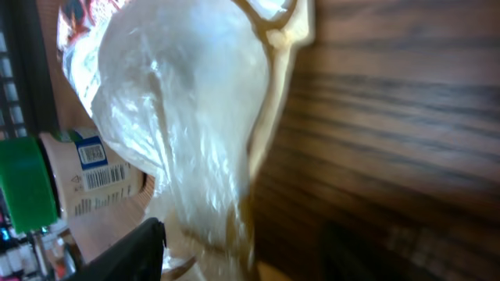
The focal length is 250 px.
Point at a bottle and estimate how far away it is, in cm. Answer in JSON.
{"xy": [66, 176], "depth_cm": 16.5}
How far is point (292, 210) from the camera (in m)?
0.11
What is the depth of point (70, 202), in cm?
16.9
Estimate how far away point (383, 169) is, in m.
0.08
